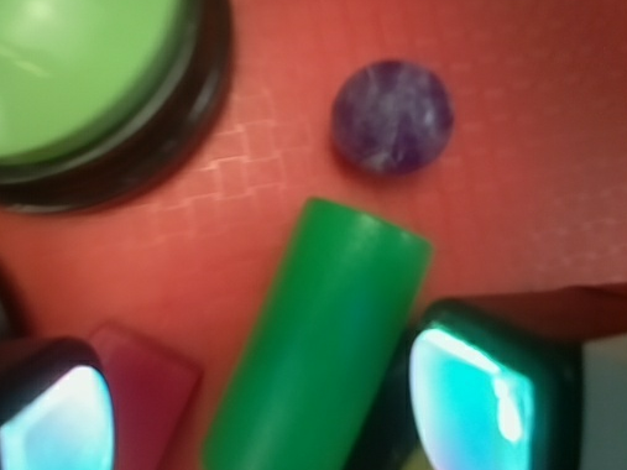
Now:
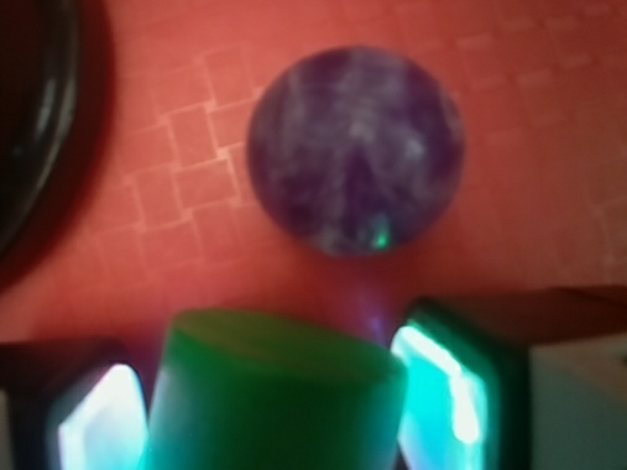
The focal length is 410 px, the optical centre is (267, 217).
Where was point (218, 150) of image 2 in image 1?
[274, 151]
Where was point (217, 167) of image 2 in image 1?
[273, 162]
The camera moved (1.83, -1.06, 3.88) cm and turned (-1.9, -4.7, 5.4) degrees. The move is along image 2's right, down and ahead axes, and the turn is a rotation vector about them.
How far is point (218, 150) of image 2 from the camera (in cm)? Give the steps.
Match in image 1: (274, 151)
Lens distortion: small
Without the rotation = (274, 151) rotated by (1.9, 4.7, -5.4) degrees = (301, 135)
Parallax in x = 301 − 218 = 83 px
Pixels from centre = 301 − 267 = 34 px
Depth = (focal length × move right − pixels from centre × move ahead) / parallax = (410 × 1.83 − 34 × 3.88) / 83 = (750.3 − 131.92) / 83 = 618.38 / 83 = 7.5 cm
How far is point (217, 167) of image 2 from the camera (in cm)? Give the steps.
Match in image 1: (273, 162)
Lens distortion: small
Without the rotation = (273, 162) rotated by (1.9, 4.7, -5.4) degrees = (301, 146)
Parallax in x = 301 − 217 = 84 px
Pixels from centre = 301 − 267 = 34 px
Depth = (focal length × move right − pixels from centre × move ahead) / parallax = (410 × 1.83 − 34 × 3.88) / 84 = (750.3 − 131.92) / 84 = 618.38 / 84 = 7.4 cm
